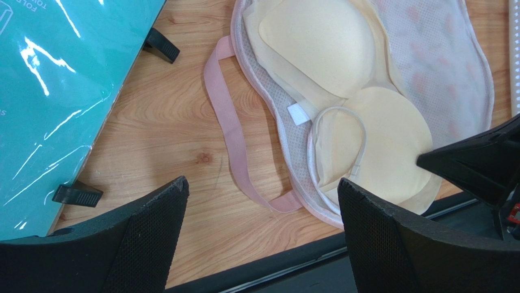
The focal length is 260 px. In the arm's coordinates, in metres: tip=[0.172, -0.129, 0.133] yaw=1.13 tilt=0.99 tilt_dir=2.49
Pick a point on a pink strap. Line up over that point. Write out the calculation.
Pink strap: at (229, 132)
Where the gripper would land: (225, 176)
Gap right in the picture ≈ 0.004 m
Gap up in the picture ≈ 0.046 m
Picture right, in the arm's axes = (cos(yaw), sin(yaw)) = (cos(1.13), sin(1.13)) = (0.427, 0.904)
Picture up, in the arm's axes = (-sin(yaw), cos(yaw)) = (-0.904, 0.427)
Move = gap right × picture right + gap up × picture up = 0.004 × (0.427, 0.904) + 0.046 × (-0.904, 0.427) = (-0.040, 0.023) m
New position = tip + move = (0.172, -0.129) + (-0.040, 0.023) = (0.132, -0.106) m
Distance to move = √((-0.040)² + 0.023²) = 0.046 m
Lined up before moving (within 0.02 m)? 0.046 ≥ 0.02, so no
